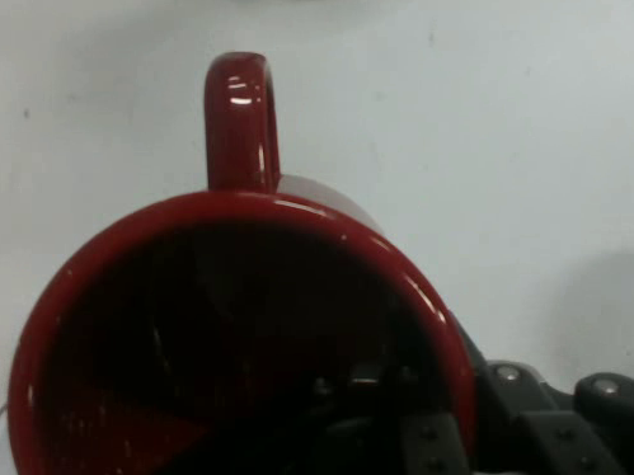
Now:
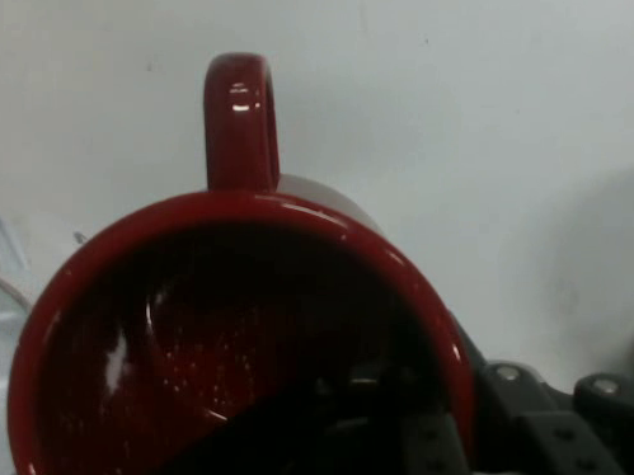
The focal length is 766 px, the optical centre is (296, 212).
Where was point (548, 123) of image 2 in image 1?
[541, 213]
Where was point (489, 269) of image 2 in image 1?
[510, 337]
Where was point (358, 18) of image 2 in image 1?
[377, 143]
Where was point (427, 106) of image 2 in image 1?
[441, 207]
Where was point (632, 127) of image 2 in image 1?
[609, 210]
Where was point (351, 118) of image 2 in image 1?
[380, 222]
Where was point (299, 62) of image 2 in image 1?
[332, 182]
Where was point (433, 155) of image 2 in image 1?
[451, 246]
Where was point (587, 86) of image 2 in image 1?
[568, 181]
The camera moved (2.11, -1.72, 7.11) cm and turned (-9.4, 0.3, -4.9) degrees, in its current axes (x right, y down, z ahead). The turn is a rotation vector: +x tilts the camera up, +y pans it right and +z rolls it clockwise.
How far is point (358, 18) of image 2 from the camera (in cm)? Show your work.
Same point in image 1: (377, 143)
Lens distortion: small
Corrected for the turn = (377, 143) rotated by (9.4, -0.3, 4.9) degrees = (386, 21)
Disparity in x = 386 - 358 = 28 px
Pixels from centre = 386 - 296 = 90 px
Depth = (focal length × move right - pixels from centre × move ahead) / disparity = (766 × 2.11 - 90 × 7.11) / 28 = (1616.26 - 639.9) / 28 = 976.36 / 28 = 34.9 cm
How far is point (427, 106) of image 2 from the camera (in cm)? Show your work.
Same point in image 1: (441, 207)
Lens distortion: small
Corrected for the turn = (441, 207) rotated by (9.4, -0.3, 4.9) degrees = (444, 93)
Disparity in x = 444 - 427 = 17 px
Pixels from centre = 444 - 296 = 148 px
Depth = (focal length × move right - pixels from centre × move ahead) / disparity = (766 × 2.11 - 148 × 7.11) / 17 = (1616.26 - 1052.28) / 17 = 563.98 / 17 = 33.2 cm
